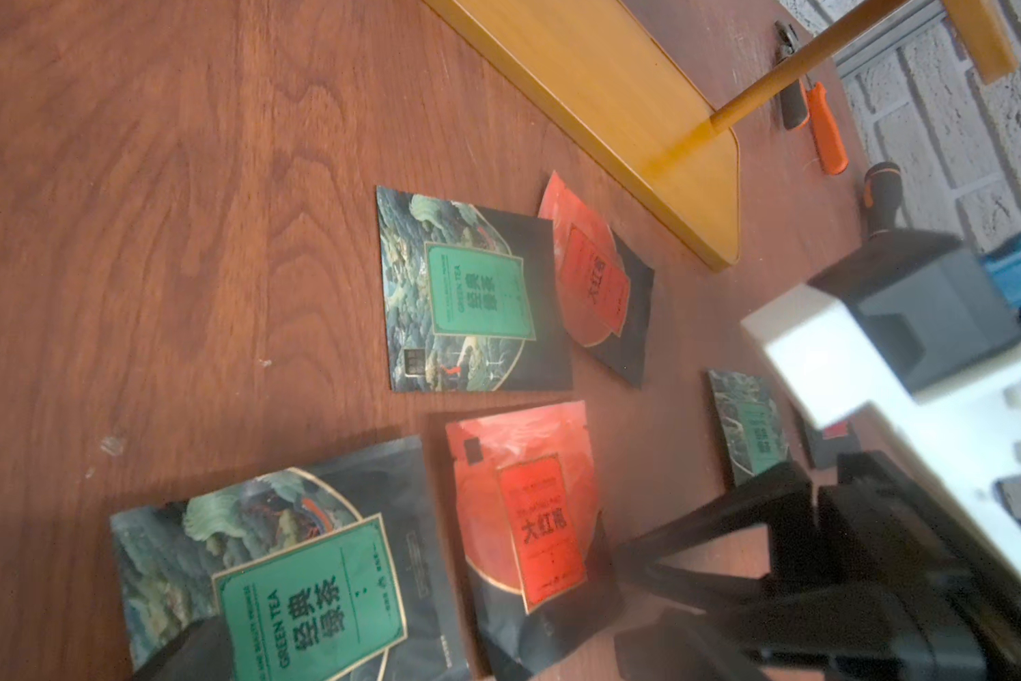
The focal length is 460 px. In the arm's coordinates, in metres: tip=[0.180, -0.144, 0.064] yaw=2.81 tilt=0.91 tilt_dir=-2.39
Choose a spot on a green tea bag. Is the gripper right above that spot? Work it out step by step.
Green tea bag: pixel (311, 601)
Where the gripper would land: (351, 596)
Gap right in the image ≈ -0.012 m
Gap up in the image ≈ 0.000 m
Image right, in the arm's axes = (cos(yaw), sin(yaw)) = (cos(2.81), sin(2.81)) = (-0.946, 0.326)
Image up, in the arm's axes = (-sin(yaw), cos(yaw)) = (-0.326, -0.946)
Move = gap right · image right + gap up · image up = -0.012 · (-0.946, 0.326) + 0.000 · (-0.326, -0.946) = (0.011, -0.004) m
Goal = tip + move = (0.180, -0.144) + (0.011, -0.004) = (0.191, -0.148) m
Length of the move = √(0.011² + (-0.004)²) = 0.012 m
Lined up (within 0.02 m)? 0.012 < 0.02, so yes
